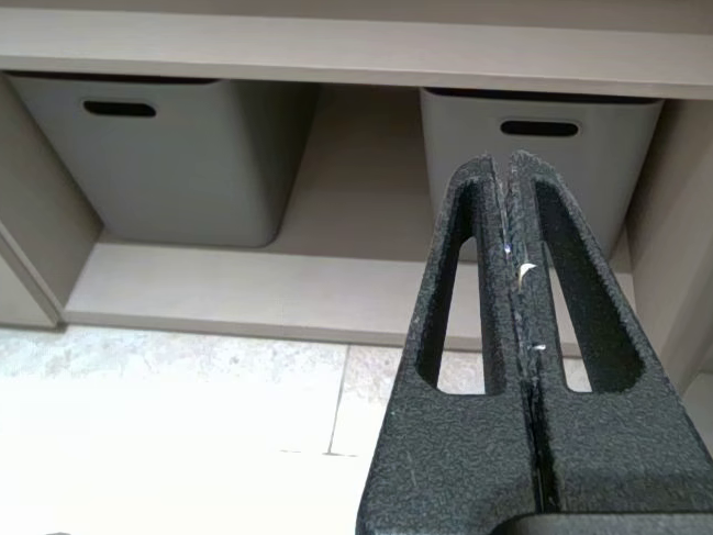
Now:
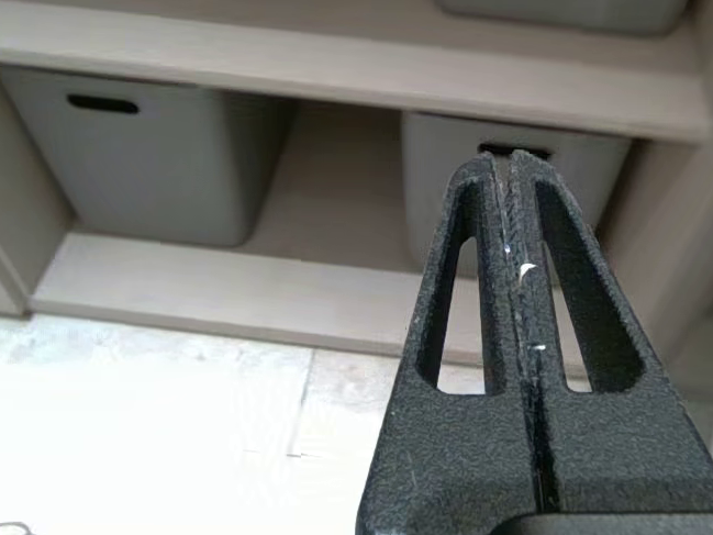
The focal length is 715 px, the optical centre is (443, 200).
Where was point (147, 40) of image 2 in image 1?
[156, 36]
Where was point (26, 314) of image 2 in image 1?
[60, 326]
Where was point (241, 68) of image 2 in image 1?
[251, 58]
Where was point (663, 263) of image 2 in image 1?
[701, 232]
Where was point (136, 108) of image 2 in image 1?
[153, 110]
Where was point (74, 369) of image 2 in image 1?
[110, 378]
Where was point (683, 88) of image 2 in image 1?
[712, 46]
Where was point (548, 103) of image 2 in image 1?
[570, 72]
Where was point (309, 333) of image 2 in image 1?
[342, 329]
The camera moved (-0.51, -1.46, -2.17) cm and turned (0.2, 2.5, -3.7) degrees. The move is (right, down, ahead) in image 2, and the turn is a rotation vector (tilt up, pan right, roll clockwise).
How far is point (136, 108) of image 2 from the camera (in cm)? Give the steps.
Same point in image 1: (153, 110)
Lens distortion: small
Without the rotation = (153, 110) rotated by (-0.2, -2.5, 3.7) degrees = (123, 91)
Shift in y = 91 − 108 = -17 px
Pixels from centre = 91 − 200 = -109 px
Depth = (focal length × move down − pixels from centre × move ahead) / shift = (715 × (-1.46) − (-109) × (-2.17)) / (-17) = (-1043.9 − 236.53) / (-17) = -1280.43 / (-17) = 75.3 cm
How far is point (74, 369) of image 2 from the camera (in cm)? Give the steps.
Same point in image 1: (110, 378)
Lens distortion: small
Without the rotation = (110, 378) rotated by (-0.2, -2.5, 3.7) degrees = (60, 361)
Shift in x = 60 − 74 = -14 px
Pixels from centre = 60 − 443 = -383 px
Depth = (focal length × move right − pixels from centre × move ahead) / shift = (715 × (-0.51) − (-383) × (-2.17)) / (-14) = (-364.65 − 831.11) / (-14) = -1195.76 / (-14) = 85.4 cm
